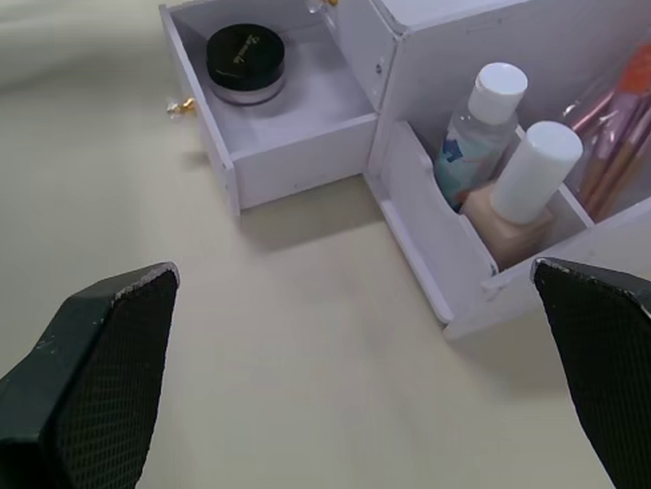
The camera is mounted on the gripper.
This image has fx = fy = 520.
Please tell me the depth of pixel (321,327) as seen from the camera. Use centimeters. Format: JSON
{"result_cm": 29.9}
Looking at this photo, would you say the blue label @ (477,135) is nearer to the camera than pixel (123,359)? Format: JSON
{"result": false}
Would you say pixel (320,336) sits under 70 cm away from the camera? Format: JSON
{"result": true}
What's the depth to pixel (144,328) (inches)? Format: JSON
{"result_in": 3.3}
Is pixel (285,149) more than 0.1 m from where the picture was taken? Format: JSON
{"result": true}
